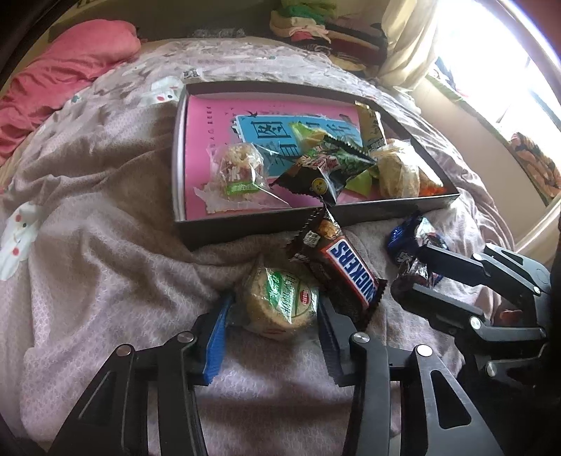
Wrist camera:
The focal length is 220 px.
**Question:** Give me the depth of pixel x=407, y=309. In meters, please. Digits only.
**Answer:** 0.103

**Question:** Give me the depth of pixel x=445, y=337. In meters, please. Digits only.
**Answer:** 0.125

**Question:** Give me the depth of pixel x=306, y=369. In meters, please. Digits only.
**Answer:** 0.104

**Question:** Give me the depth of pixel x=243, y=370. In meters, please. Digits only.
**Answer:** 0.097

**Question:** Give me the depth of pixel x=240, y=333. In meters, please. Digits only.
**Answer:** 0.109

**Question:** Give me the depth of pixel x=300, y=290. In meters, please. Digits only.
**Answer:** 0.107

